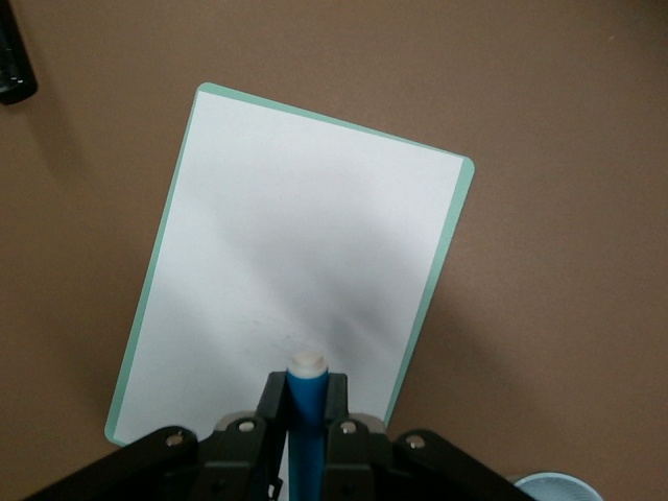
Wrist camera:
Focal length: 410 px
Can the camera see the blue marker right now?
yes
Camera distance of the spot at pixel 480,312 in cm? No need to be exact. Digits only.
30
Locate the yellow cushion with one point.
no yellow cushion in view
